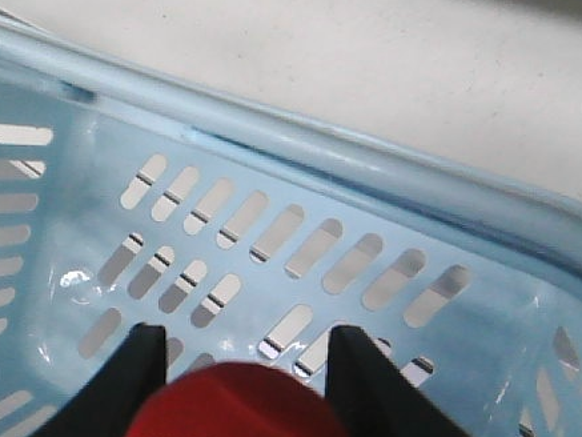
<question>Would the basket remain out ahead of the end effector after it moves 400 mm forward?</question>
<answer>No.</answer>
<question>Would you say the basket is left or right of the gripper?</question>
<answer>Left.</answer>
